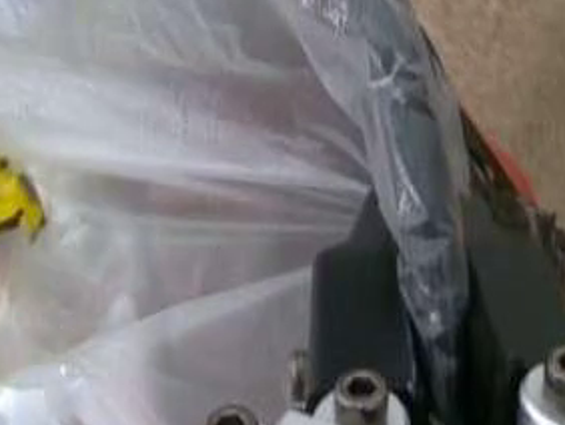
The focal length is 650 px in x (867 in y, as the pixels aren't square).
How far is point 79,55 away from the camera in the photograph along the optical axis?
157 millimetres

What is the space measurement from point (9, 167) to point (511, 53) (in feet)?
1.242

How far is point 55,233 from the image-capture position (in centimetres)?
17.4

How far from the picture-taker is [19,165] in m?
0.170

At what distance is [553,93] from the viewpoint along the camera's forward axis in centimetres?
42.9

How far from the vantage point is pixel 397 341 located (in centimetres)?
9.5

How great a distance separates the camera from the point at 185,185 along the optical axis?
0.160 metres

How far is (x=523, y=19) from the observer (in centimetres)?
45.5

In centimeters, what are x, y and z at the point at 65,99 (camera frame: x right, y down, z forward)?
(-5.2, -2.0, 16.2)

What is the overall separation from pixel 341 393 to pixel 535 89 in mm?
399

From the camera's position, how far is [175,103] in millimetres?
156

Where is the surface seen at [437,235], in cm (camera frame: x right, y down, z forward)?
(2.4, 0.3, 10.0)

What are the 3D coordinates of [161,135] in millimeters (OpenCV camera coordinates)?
(-28, -14, 158)

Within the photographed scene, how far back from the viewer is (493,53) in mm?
467
